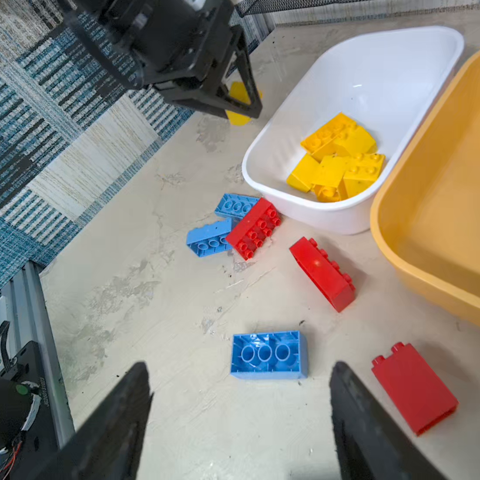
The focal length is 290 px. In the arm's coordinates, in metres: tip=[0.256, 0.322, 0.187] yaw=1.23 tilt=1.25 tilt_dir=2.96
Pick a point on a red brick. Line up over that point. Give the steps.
Red brick: at (414, 391)
Going straight down, the gripper lands at: (349, 453)
Offset right in the image ≈ 0.053 m
Offset up in the image ≈ 0.024 m
Image right, in the arm's axes = (cos(yaw), sin(yaw)) = (cos(1.23), sin(1.23)) = (0.334, 0.942)
Image up, in the arm's axes = (-sin(yaw), cos(yaw)) = (-0.942, 0.334)
Move = offset right × image right + offset up × image up = 0.053 × (0.334, 0.942) + 0.024 × (-0.942, 0.334) = (-0.005, 0.058) m
New position = tip + move = (0.256, 0.322) + (-0.005, 0.058) = (0.251, 0.380) m
Length of the move = √((-0.005)² + 0.058²) = 0.058 m
Lined up before the move (within 0.02 m)? 0.058 ≥ 0.02, so no
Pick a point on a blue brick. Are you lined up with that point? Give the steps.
Blue brick: at (266, 355)
Going straight down, the gripper lands at: (349, 453)
Offset right in the image ≈ -0.054 m
Offset up in the image ≈ 0.067 m
Image right, in the arm's axes = (cos(yaw), sin(yaw)) = (cos(1.23), sin(1.23)) = (0.334, 0.942)
Image up, in the arm's axes = (-sin(yaw), cos(yaw)) = (-0.942, 0.334)
Move = offset right × image right + offset up × image up = -0.054 × (0.334, 0.942) + 0.067 × (-0.942, 0.334) = (-0.081, -0.028) m
New position = tip + move = (0.256, 0.322) + (-0.081, -0.028) = (0.175, 0.294) m
Length of the move = √((-0.081)² + (-0.028)²) = 0.086 m
Lined up (within 0.02 m)? 0.086 ≥ 0.02, so no
